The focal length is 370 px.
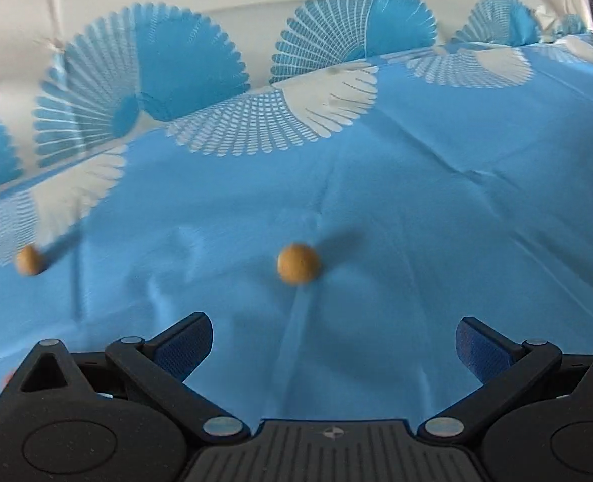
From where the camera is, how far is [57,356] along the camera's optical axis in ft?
0.26

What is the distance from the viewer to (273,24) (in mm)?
398

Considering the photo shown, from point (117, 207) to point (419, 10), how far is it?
1.536 feet

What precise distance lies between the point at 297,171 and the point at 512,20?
0.54 metres

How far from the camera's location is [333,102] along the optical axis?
39.1cm

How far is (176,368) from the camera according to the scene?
0.10m

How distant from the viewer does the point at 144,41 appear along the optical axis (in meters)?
0.35

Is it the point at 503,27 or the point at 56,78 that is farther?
the point at 503,27

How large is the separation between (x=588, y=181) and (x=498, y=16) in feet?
1.35

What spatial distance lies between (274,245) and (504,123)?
279 millimetres

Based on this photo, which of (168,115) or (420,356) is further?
(168,115)

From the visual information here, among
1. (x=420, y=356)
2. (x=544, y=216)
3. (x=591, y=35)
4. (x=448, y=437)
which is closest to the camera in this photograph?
(x=448, y=437)

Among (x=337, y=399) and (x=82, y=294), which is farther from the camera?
(x=82, y=294)

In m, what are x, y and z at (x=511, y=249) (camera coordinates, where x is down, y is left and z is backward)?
(0.007, -0.147, -0.228)

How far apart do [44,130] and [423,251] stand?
16.28 inches

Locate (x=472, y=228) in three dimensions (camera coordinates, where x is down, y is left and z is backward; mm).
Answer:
(-8, -125, -247)

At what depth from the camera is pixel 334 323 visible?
21.0 centimetres

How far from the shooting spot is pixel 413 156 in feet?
1.03

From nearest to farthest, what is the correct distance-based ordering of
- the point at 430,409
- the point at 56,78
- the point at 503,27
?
the point at 430,409
the point at 56,78
the point at 503,27

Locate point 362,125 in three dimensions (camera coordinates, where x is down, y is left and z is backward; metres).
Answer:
(-0.114, -0.064, -0.357)

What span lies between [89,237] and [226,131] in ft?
0.57

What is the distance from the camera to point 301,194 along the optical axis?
11.60 inches

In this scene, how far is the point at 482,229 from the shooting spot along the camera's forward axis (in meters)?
0.25
